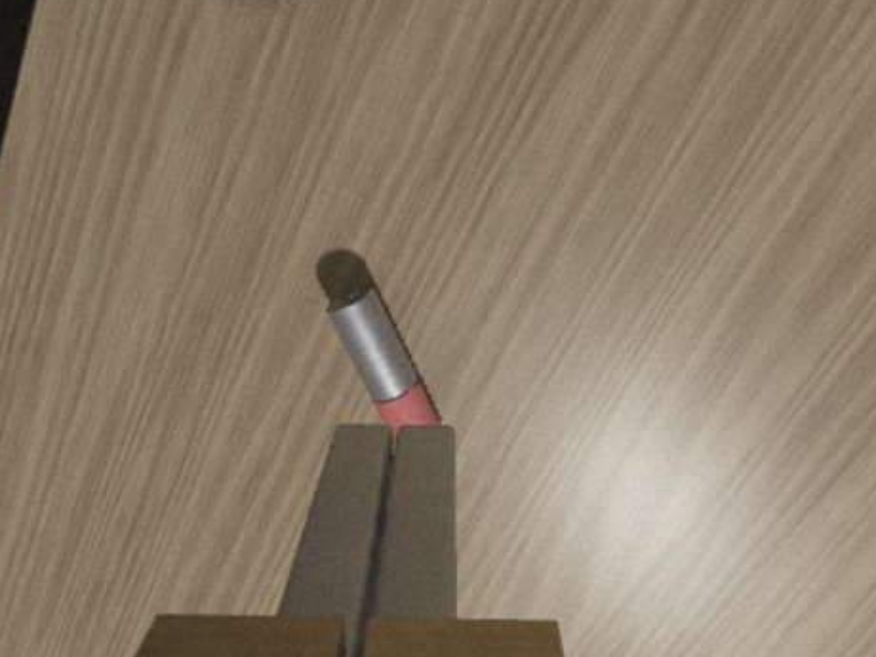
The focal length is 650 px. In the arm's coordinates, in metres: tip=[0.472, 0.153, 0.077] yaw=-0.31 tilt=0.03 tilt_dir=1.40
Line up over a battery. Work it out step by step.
Battery: at (379, 358)
Going straight down, the gripper lands at: (423, 275)
Error right in the picture ≈ -0.014 m
Error up in the picture ≈ -0.025 m
Picture right, in the arm's axes = (cos(yaw), sin(yaw)) = (cos(-0.31), sin(-0.31)) = (0.952, -0.305)
Picture up, in the arm's axes = (-sin(yaw), cos(yaw)) = (0.305, 0.952)
Move = error right × picture right + error up × picture up = -0.014 × (0.952, -0.305) + (-0.025) × (0.305, 0.952) = (-0.021, -0.020) m
Target = tip + move = (0.472, 0.153) + (-0.021, -0.020) = (0.451, 0.133) m
Length of the move = √((-0.021)² + (-0.020)²) = 0.029 m
Lined up already (within 0.02 m)? 0.029 ≥ 0.02, so no
